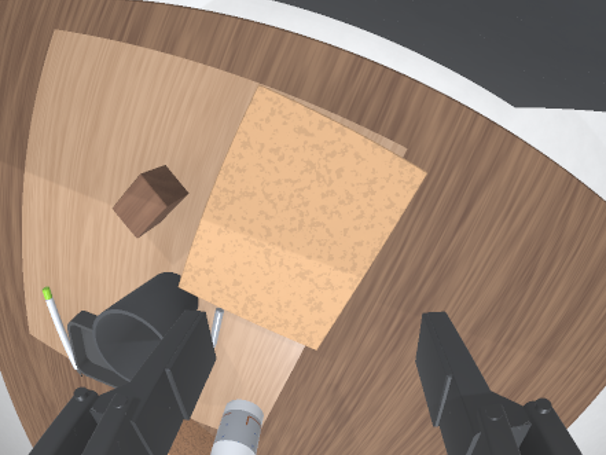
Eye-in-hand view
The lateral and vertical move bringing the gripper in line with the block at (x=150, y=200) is 12.1 centimetres to the left and 3.3 centimetres up.
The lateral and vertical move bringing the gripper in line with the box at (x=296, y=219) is 1.8 centimetres to the left and 1.7 centimetres up.
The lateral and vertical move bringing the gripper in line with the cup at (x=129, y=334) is 16.8 centimetres to the left and 7.9 centimetres down.
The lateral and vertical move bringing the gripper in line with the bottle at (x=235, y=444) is 8.8 centimetres to the left and 19.8 centimetres down.
